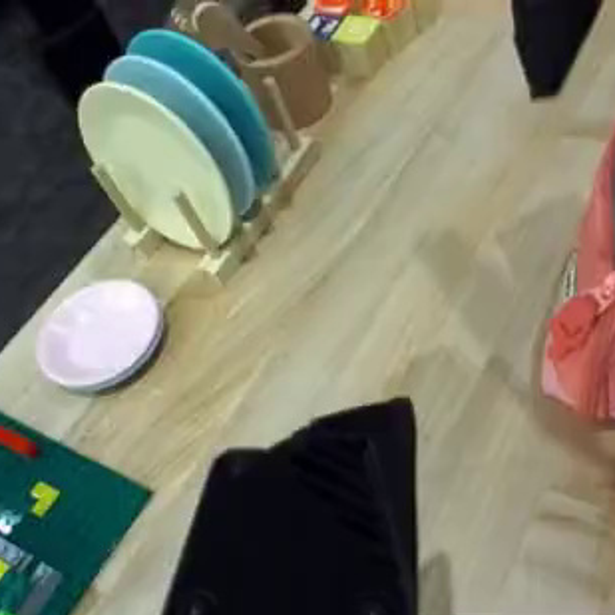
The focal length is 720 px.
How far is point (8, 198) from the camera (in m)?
1.878
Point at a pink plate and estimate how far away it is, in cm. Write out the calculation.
Position in the image: (96, 337)
Opposite edges: (39, 366), (158, 306)
Span in the image = √((158 − 39)² + (366 − 306)²) = 133 px
Real span ≈ 8.0 cm
Depth = focal length × real span / span in the image = 720 × 8.0 / 133 = 43.3 cm
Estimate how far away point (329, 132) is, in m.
0.537
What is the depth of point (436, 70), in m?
0.552
